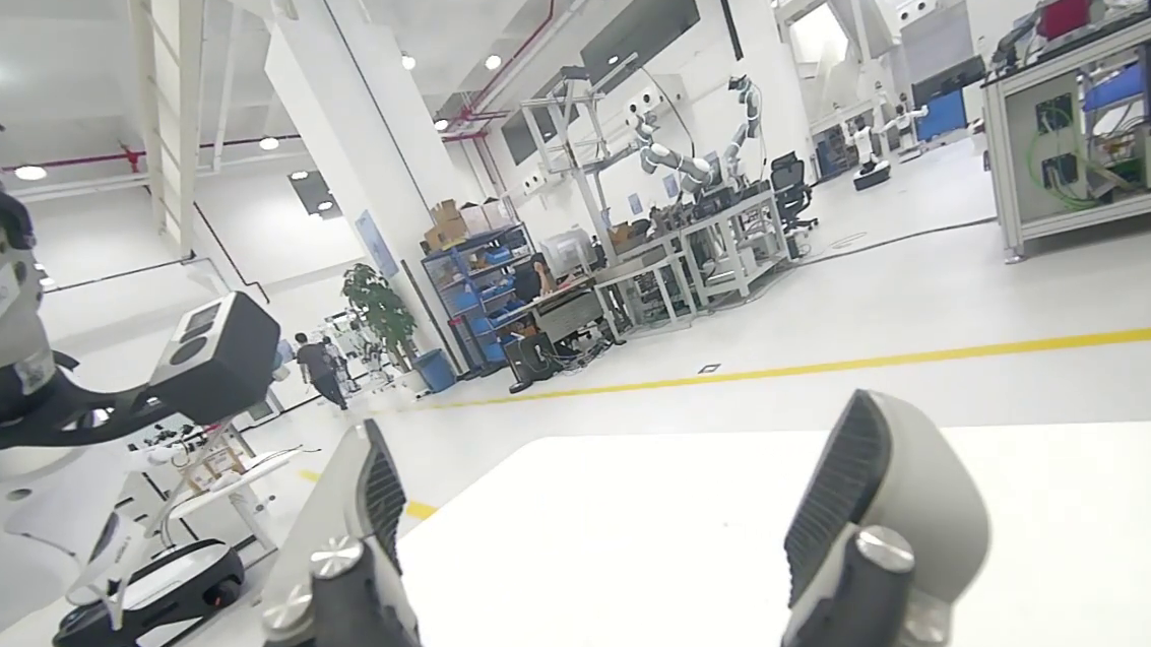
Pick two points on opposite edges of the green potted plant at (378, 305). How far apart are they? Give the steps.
Actual size ≈ 126.7 cm
Opposite edges: (348, 270), (415, 349)
Size in pixels = √((415 − 348)² + (349 − 270)²) = 104 px
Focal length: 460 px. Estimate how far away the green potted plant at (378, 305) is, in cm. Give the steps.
Distance = focal length × actual size / size in pixels = 460 × 126.7 / 104 = 560.4 cm
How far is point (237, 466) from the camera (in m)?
2.450
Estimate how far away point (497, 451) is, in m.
3.017
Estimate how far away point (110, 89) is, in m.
5.437
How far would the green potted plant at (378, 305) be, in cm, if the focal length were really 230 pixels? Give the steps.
Distance = focal length × actual size / size in pixels = 230 × 126.7 / 104 = 280.2 cm
